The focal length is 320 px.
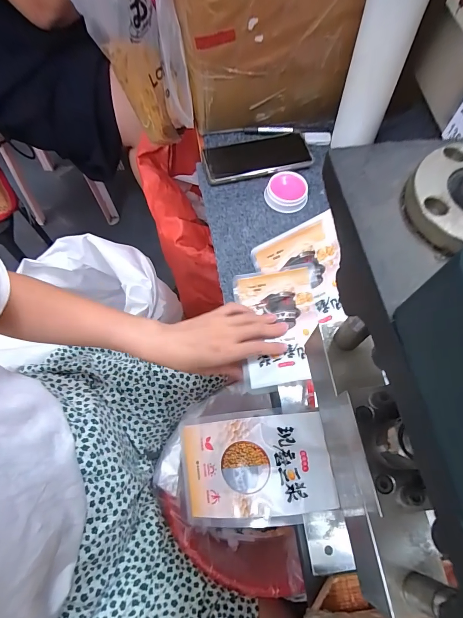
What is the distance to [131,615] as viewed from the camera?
0.353 m

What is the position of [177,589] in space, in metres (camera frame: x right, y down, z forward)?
(-0.077, 0.406, 0.387)

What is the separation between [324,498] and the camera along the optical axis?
271 millimetres

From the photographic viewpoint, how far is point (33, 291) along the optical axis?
34.8cm

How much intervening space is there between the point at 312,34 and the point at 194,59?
0.489 feet

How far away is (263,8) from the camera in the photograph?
0.422m

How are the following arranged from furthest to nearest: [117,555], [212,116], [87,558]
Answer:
1. [212,116]
2. [117,555]
3. [87,558]

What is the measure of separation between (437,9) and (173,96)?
0.330m

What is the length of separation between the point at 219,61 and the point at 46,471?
52.4 cm

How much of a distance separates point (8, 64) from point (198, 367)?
3.004 feet

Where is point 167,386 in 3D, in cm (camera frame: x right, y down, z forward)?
(-10.8, 13.5, 51.0)

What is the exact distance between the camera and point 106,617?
13.51 inches

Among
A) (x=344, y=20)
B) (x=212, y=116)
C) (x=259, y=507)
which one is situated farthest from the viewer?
(x=212, y=116)

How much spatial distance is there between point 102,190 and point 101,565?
3.898 ft

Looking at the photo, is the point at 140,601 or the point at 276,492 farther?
the point at 140,601

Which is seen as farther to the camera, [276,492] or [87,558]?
[87,558]

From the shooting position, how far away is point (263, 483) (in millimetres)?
277

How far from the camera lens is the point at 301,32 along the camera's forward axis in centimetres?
44.5

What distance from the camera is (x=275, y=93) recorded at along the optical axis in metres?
0.518

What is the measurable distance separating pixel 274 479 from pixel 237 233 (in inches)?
12.79

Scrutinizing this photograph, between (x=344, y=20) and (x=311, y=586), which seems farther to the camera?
(x=344, y=20)

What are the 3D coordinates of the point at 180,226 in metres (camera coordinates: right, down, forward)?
(-0.109, -0.158, 0.692)

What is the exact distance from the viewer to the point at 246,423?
0.998ft
